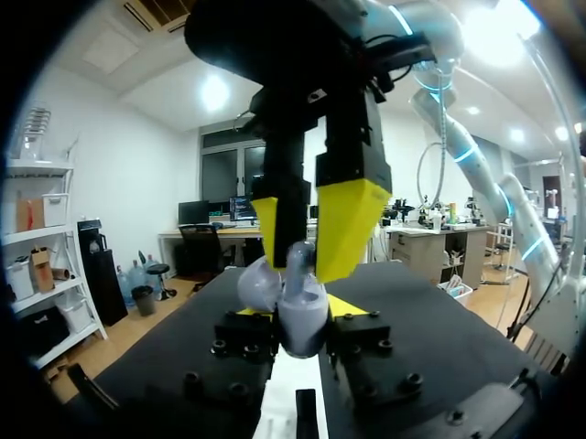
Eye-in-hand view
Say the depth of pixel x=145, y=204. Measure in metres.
Pixel x=145, y=204 sits about 1.968 metres away.
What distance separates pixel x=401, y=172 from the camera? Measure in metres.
Looks like 2.613 metres.
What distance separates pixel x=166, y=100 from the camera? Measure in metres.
1.673 metres or so.
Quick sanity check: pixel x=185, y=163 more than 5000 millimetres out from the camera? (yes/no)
no
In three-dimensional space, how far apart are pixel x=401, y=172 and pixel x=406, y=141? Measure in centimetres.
That's roughly 54.8 centimetres.
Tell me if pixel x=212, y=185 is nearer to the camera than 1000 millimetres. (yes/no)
no
